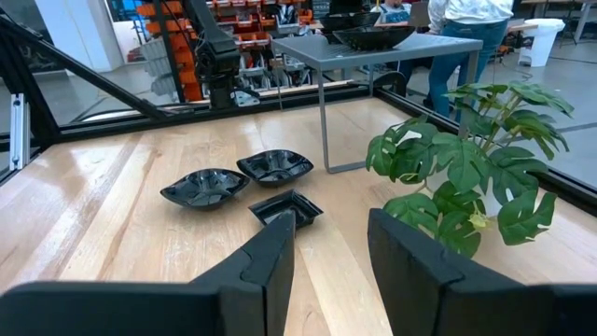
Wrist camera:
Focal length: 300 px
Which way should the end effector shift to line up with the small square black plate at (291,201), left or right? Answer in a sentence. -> To center on the small square black plate at (291,201), the arm must translate left.
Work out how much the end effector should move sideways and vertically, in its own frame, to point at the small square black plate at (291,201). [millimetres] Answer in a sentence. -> It's 21 millimeters to the left and 104 millimeters down in the gripper's frame.
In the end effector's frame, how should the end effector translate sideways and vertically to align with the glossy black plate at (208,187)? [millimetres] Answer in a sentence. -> The gripper should go 127 millimeters to the left and 98 millimeters down.
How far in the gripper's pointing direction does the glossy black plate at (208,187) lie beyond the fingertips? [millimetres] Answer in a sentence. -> The forward offset of the glossy black plate at (208,187) from the gripper's fingertips along the gripper's pointing direction is 254 millimeters.
